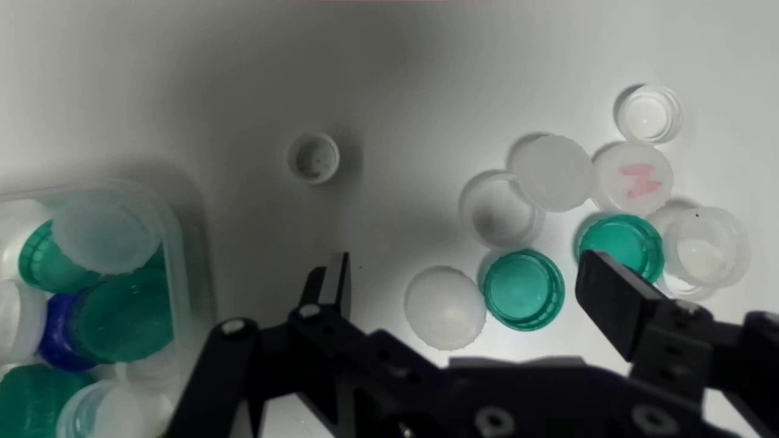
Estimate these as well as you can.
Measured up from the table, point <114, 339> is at 4.4 cm.
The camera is 22.1 cm above the table.
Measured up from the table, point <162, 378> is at 1.9 cm.
